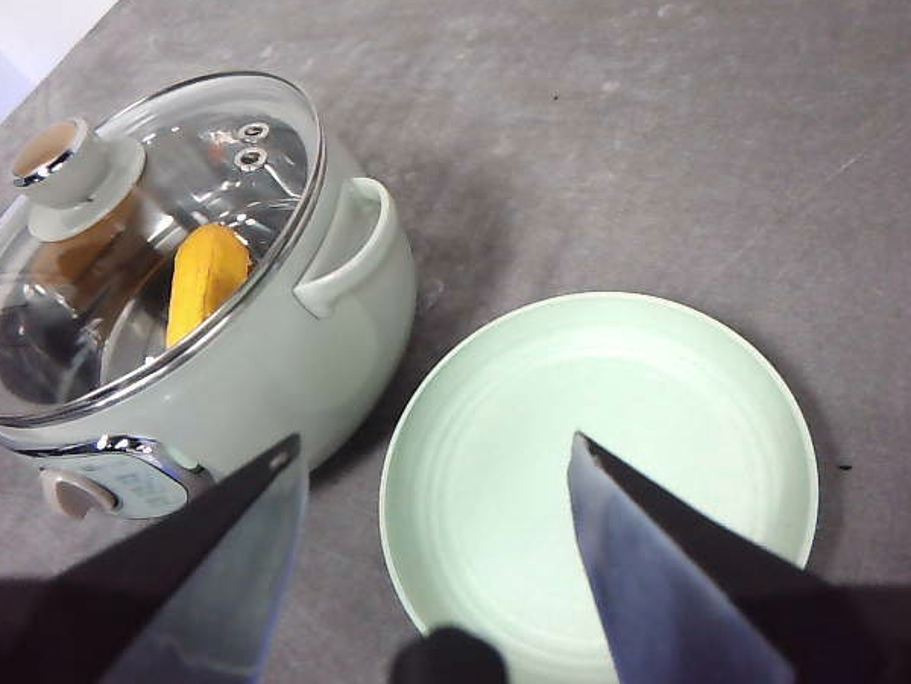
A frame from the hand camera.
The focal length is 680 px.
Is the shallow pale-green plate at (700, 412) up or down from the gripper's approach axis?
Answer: Down
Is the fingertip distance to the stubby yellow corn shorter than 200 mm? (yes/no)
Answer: No
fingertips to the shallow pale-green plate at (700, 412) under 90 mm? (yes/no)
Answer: No
